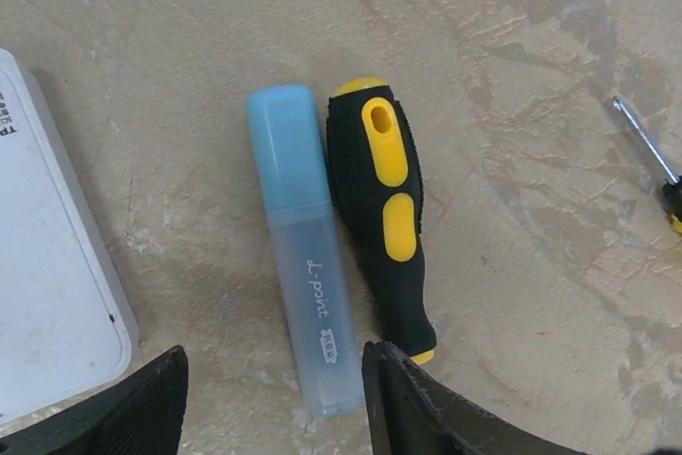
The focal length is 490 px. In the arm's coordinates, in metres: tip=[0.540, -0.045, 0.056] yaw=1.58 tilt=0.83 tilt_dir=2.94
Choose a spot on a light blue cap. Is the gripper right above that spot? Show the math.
Light blue cap: pixel (283, 121)
Spot straight below the gripper: (265, 331)
Offset right in the picture ≈ 0.004 m
Offset up in the picture ≈ 0.073 m
Picture right, in the arm's axes = (cos(yaw), sin(yaw)) = (cos(1.58), sin(1.58)) = (-0.009, 1.000)
Picture up, in the arm's axes = (-sin(yaw), cos(yaw)) = (-1.000, -0.009)
Move = offset right × picture right + offset up × picture up = 0.004 × (-0.009, 1.000) + 0.073 × (-1.000, -0.009) = (-0.073, 0.003) m
New position = tip + move = (0.540, -0.045) + (-0.073, 0.003) = (0.467, -0.042) m
Distance to move = √((-0.073)² + 0.003²) = 0.073 m
Lined up (within 0.02 m)? 0.073 ≥ 0.02, so no
